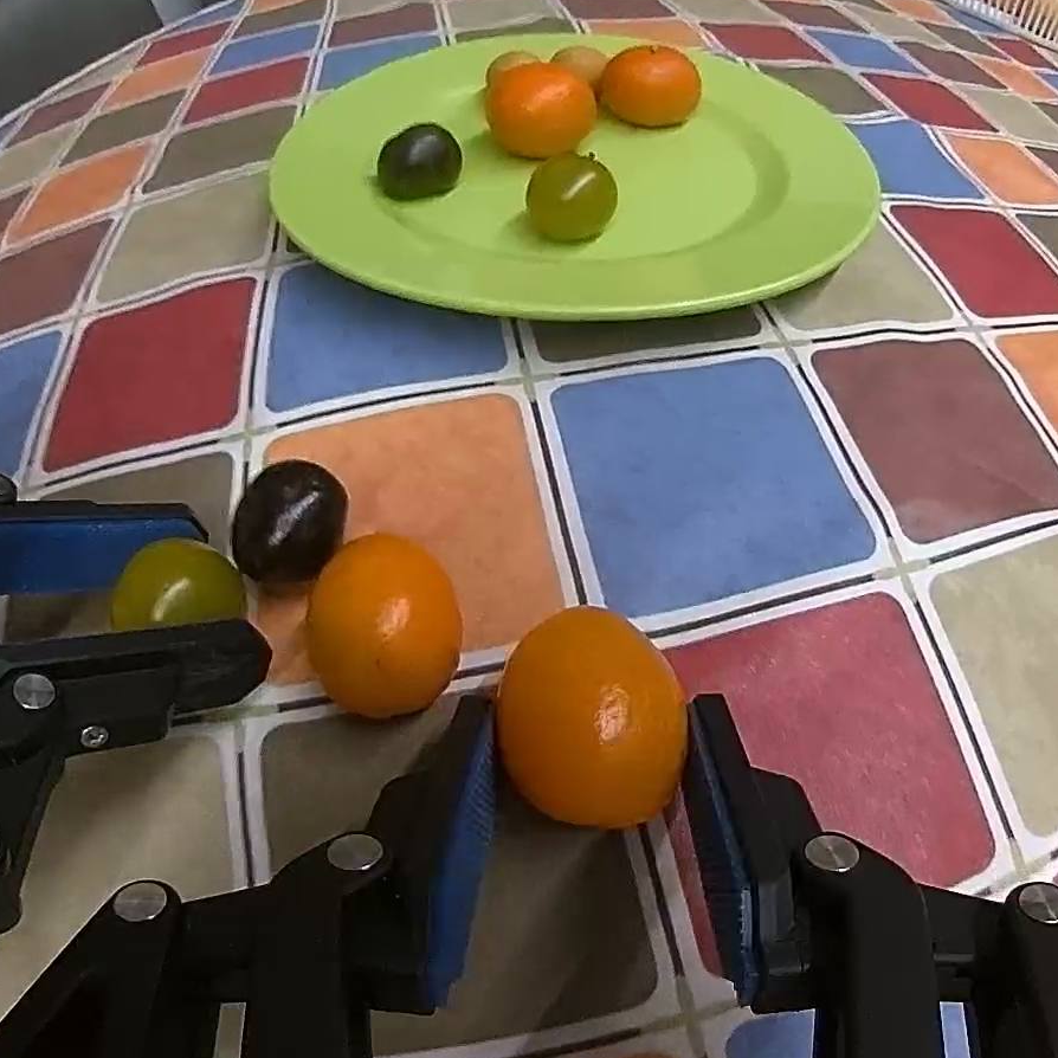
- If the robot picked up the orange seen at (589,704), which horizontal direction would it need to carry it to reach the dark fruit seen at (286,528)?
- Left.
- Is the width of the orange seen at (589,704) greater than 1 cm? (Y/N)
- Y.
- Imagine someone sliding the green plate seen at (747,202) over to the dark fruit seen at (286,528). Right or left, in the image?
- Left.
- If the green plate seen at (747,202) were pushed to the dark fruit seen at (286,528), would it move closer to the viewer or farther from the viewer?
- Closer.
